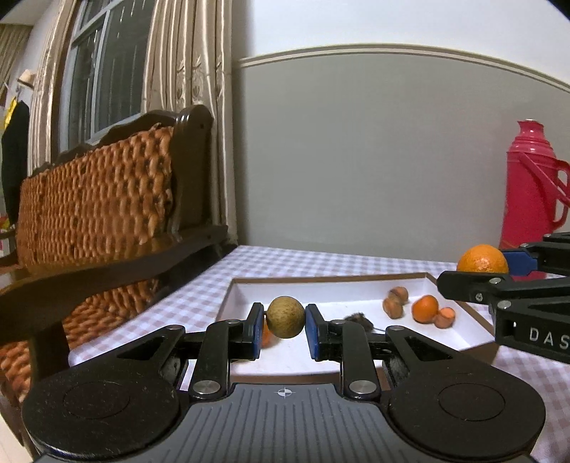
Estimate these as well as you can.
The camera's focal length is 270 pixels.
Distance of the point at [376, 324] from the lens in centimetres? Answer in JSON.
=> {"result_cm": 35.0}
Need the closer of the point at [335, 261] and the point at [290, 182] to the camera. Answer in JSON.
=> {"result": "point at [335, 261]"}
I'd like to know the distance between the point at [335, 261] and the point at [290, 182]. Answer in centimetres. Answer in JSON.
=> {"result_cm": 24.8}
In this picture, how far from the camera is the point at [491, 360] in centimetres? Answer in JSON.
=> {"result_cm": 22.4}
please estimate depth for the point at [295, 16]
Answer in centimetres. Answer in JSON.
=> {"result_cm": 57.4}
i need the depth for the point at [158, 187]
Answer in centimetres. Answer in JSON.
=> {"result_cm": 59.5}
